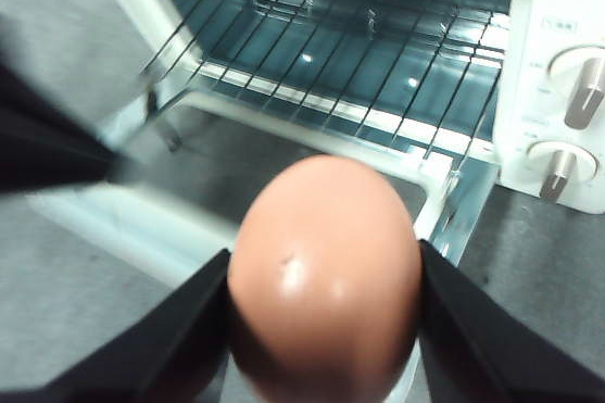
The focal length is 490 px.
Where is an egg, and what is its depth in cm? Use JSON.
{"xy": [326, 264], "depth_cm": 8.9}
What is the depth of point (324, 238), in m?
0.091
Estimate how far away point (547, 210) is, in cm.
34.5
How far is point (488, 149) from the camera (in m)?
0.311
